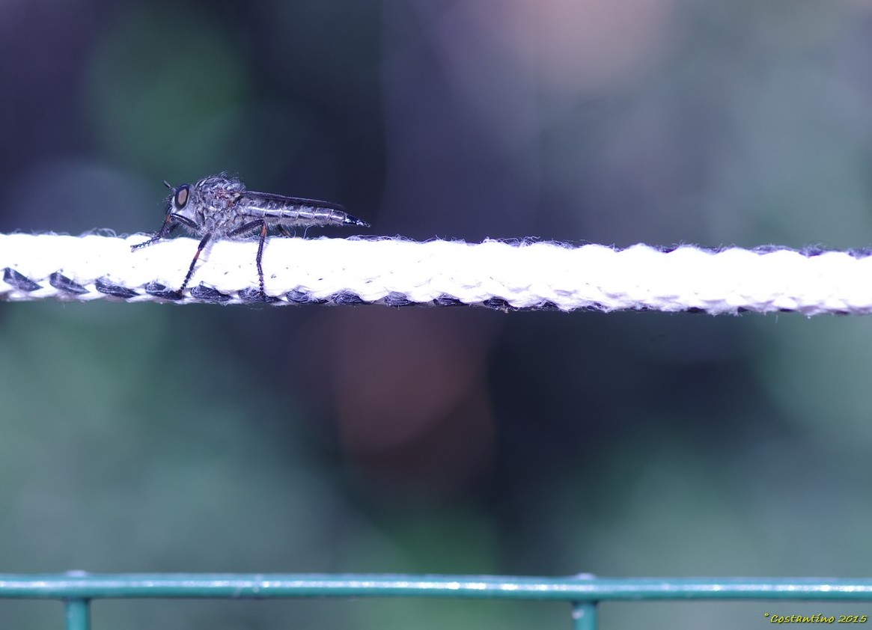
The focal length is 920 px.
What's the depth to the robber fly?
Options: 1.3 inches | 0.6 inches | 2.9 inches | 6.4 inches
2.9 inches
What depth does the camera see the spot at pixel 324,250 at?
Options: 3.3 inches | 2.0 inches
2.0 inches
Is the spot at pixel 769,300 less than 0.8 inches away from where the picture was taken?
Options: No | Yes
No
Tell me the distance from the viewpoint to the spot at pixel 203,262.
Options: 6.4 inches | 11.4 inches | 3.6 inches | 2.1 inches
2.1 inches
